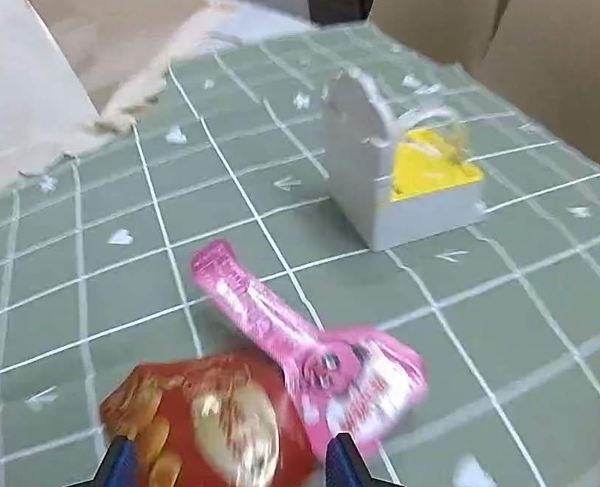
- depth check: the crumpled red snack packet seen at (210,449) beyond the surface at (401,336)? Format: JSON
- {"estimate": false}
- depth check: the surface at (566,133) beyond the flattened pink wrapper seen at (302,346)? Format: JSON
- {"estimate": true}
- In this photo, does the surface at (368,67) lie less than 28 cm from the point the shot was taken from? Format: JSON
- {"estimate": false}
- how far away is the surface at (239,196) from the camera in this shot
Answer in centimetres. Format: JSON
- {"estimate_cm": 26.3}
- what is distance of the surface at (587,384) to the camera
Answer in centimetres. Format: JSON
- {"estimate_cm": 16.0}
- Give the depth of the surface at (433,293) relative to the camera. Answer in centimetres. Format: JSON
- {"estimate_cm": 20.0}
